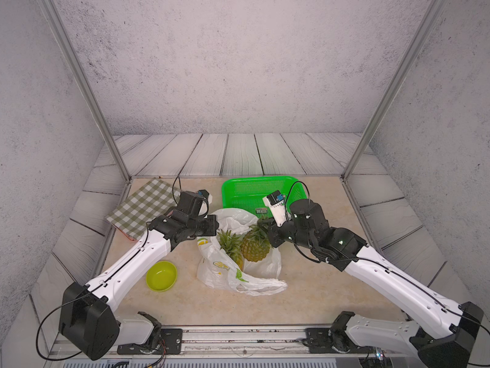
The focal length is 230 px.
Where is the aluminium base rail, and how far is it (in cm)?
(319, 340), 74.5 cm
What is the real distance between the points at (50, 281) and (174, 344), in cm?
43.6
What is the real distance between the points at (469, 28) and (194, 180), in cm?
109.0
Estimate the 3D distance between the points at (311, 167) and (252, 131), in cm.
40.5
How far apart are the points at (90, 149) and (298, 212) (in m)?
0.87
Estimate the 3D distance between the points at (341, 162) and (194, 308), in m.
1.00
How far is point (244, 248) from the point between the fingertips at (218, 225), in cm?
11.8
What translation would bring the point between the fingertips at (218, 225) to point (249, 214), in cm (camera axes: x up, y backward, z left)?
3.2, -6.6, -11.4
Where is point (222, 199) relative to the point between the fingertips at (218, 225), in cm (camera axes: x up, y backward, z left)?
8.5, -21.1, -1.2
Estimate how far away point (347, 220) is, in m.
1.06
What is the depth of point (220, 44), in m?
0.81
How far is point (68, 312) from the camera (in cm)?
41.7
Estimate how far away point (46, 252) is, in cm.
70.6
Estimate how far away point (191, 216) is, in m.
0.63
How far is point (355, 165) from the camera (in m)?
1.18
